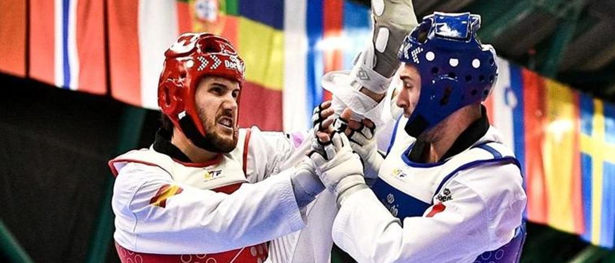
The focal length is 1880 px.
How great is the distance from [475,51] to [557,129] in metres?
14.5

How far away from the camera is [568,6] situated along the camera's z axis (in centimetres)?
2141

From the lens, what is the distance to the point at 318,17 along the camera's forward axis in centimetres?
1639

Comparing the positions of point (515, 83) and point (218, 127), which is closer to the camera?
point (218, 127)

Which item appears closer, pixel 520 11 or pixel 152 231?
pixel 152 231

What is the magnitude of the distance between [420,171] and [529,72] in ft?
46.0

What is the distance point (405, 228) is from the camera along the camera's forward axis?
6363mm

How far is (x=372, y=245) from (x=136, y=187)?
0.99 meters

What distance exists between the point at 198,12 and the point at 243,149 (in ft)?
22.1

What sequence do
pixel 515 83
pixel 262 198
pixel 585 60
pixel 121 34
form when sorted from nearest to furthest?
pixel 262 198, pixel 121 34, pixel 515 83, pixel 585 60

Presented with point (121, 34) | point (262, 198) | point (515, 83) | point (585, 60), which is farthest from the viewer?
point (585, 60)

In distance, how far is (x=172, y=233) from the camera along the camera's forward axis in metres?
6.63

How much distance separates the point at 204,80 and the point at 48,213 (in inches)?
302

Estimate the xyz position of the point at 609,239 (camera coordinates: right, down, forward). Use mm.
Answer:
(3529, 1261, 21953)

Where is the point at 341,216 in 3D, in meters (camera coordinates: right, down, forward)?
(0.12, 0.30, 6.55)

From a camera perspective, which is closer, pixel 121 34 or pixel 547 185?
pixel 121 34

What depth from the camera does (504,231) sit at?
6512 millimetres

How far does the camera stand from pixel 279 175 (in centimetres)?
663

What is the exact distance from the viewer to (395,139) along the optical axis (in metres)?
7.49

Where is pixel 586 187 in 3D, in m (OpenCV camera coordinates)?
(3.18, 0.64, 21.37)

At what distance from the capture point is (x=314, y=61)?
1592cm

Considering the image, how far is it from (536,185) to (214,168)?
12739 mm

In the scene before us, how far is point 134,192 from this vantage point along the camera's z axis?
22.4 ft
